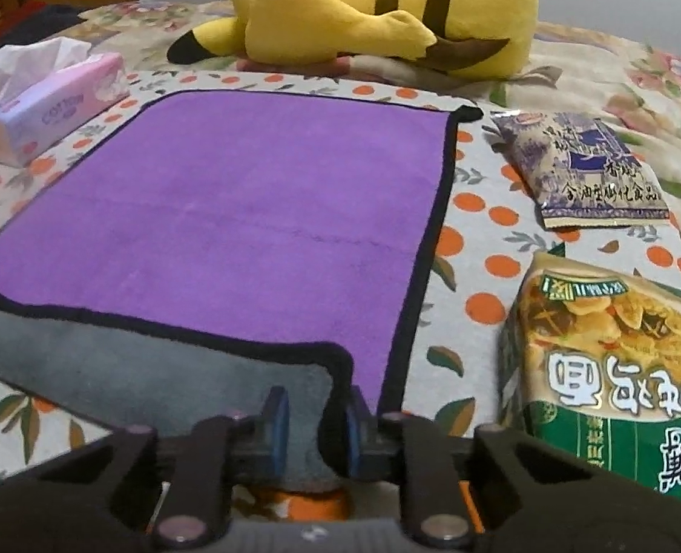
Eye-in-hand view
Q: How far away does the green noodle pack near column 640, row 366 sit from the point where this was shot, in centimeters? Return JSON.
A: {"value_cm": 14.5}
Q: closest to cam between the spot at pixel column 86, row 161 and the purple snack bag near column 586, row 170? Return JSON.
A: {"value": "purple snack bag near column 586, row 170"}
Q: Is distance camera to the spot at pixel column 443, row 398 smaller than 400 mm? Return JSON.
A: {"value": true}
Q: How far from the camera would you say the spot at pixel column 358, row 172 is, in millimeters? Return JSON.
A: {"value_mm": 300}
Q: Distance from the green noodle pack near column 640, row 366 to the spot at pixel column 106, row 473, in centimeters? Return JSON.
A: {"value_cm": 17.8}
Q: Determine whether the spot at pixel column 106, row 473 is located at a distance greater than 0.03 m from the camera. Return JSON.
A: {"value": true}
